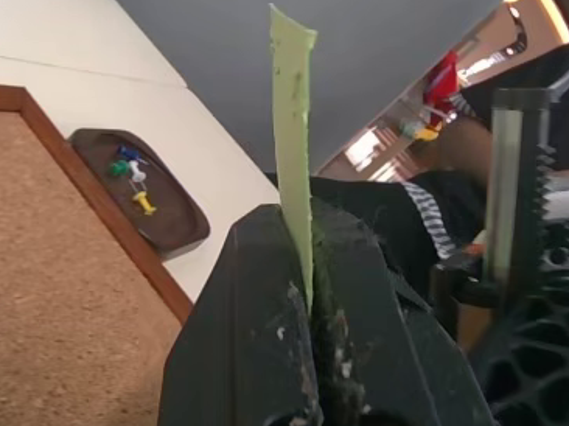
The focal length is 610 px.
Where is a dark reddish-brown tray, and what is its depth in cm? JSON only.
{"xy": [178, 227], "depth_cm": 36.0}
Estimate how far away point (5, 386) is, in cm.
18.0
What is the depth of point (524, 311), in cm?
13.6
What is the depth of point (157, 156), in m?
0.413
